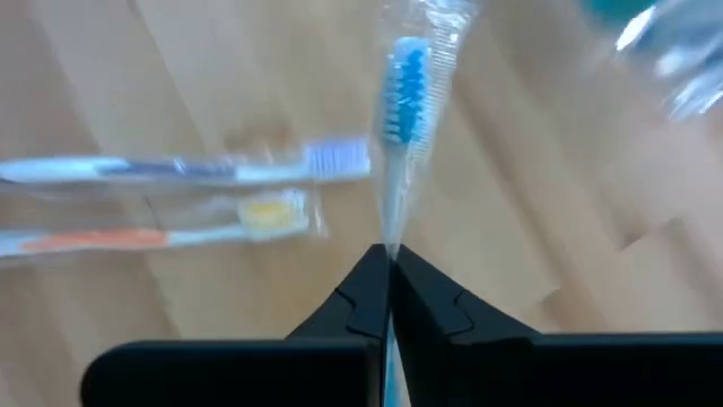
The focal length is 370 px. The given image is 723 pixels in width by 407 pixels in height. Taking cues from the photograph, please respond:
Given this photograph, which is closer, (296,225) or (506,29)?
(296,225)

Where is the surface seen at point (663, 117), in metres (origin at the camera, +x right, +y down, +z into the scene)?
(0.181, -0.049, 0.216)

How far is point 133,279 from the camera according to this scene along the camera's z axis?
0.567ft

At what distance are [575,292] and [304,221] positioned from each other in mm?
151

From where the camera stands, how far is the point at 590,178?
20.7 cm

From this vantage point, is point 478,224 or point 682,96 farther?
point 682,96

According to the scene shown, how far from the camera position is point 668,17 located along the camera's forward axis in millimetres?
226

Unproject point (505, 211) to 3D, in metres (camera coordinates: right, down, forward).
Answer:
(0.079, 0.007, 0.200)

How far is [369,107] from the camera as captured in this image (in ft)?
0.663

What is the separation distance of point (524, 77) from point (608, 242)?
10.5 cm

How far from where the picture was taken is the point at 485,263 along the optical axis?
7.65 inches

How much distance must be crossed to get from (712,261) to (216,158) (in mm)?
283

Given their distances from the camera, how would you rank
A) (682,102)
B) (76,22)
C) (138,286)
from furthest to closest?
(682,102)
(76,22)
(138,286)

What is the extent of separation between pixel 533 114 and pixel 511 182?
43mm

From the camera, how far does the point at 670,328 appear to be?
0.201 metres

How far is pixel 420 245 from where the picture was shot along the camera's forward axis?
191 millimetres

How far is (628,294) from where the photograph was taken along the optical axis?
7.90 inches
